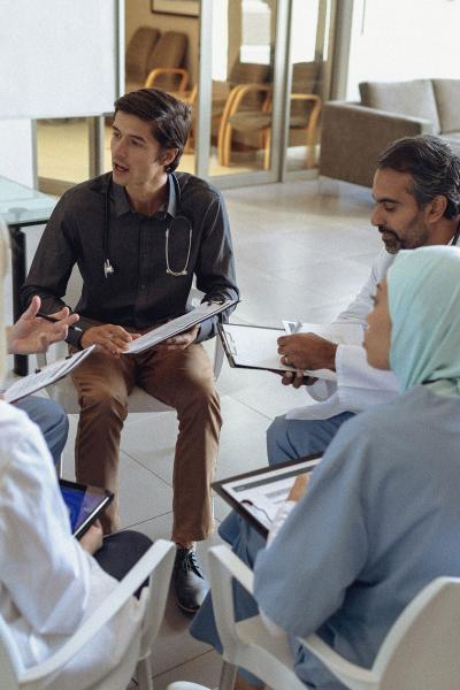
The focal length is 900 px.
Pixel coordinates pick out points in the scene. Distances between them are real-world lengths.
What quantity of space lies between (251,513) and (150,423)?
6.08ft

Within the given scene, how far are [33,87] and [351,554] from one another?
8.82 ft

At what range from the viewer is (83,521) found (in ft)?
5.54

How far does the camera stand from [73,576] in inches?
54.8

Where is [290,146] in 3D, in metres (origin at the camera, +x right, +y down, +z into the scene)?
(0.52, -1.72, 7.85)

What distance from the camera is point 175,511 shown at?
8.21 ft

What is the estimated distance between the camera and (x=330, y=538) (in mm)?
1324

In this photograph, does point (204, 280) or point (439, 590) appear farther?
point (204, 280)

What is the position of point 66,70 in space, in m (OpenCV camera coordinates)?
(-0.64, -1.08, 3.55)

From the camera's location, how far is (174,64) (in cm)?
753

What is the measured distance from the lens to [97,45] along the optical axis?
12.1 feet

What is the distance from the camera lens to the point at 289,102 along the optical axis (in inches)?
301

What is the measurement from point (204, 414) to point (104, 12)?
198cm

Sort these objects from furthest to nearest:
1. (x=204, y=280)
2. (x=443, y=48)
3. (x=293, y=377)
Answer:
(x=443, y=48), (x=204, y=280), (x=293, y=377)

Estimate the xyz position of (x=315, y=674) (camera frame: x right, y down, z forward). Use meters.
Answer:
(0.14, 0.55, 1.50)

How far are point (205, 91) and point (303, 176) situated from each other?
1.32m

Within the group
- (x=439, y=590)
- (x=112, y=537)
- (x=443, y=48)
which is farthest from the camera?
(x=443, y=48)

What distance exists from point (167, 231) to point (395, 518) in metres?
1.58

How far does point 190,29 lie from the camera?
7.13 meters

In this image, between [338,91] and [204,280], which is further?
[338,91]

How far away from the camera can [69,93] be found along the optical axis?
3607mm

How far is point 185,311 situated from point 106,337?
0.42m

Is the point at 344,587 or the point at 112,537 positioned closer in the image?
the point at 344,587
